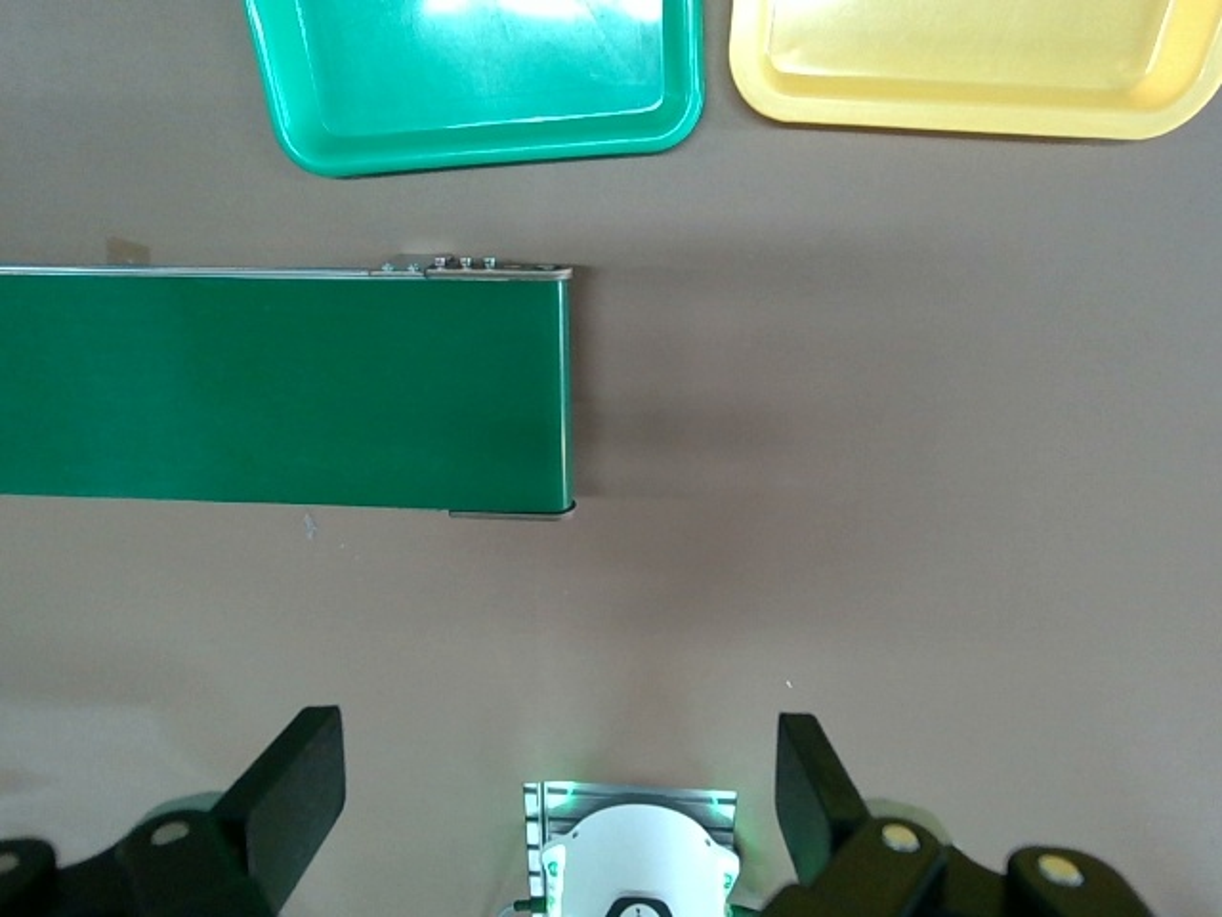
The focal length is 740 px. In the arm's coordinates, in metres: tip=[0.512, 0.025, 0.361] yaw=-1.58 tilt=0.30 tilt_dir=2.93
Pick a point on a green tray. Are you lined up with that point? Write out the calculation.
Green tray: pixel (379, 85)
Where the gripper would land: (627, 335)
Error right in the picture ≈ -0.148 m
Error up in the picture ≈ 0.154 m
Picture right, in the arm's axes = (cos(yaw), sin(yaw)) = (cos(-1.58), sin(-1.58)) = (-0.009, -1.000)
Picture up, in the arm's axes = (-sin(yaw), cos(yaw)) = (1.000, -0.009)
Move = error right × picture right + error up × picture up = -0.148 × (-0.009, -1.000) + 0.154 × (1.000, -0.009) = (0.155, 0.147) m
New position = tip + move = (0.512, 0.025) + (0.155, 0.147) = (0.667, 0.172) m
Distance to move = √(0.155² + 0.147²) = 0.214 m
Lined up (within 0.02 m)? 0.214 ≥ 0.02, so no
